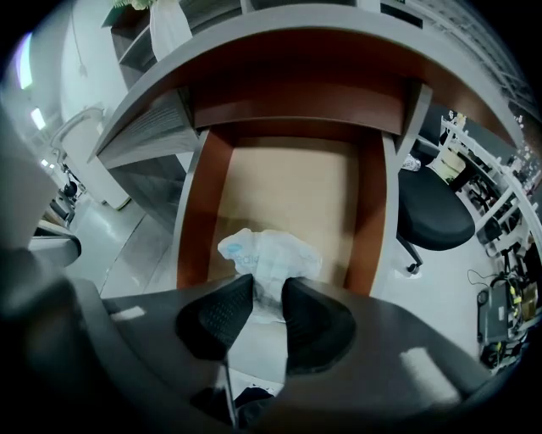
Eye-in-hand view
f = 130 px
Operator: depth from camera for the open wooden drawer @ (293, 181)
Measure in cm. Return JSON.
Robot: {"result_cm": 14.7}
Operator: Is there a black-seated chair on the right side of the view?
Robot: Yes, there is.
Operator: How much more remote from the camera is pixel (157, 144) than pixel (373, 157)? Measure in cm. Return JSON.
Robot: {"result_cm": 4.4}
Operator: Next: pixel (312, 180) or pixel (310, 258), which is closer to the camera? Return JSON.
Robot: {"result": "pixel (310, 258)"}
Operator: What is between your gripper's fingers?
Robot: A crumpled, whitish, soft-looking item is between the fingers.
Operator: What's the distance from my viewpoint to pixel (246, 101)? Measure in cm. Return JSON.
Robot: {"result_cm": 8.7}
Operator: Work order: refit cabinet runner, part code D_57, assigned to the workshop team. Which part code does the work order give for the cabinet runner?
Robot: D_57
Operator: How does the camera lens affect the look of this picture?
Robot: The wide-angle lens bends straight edges into curves and leaves the corners dark.
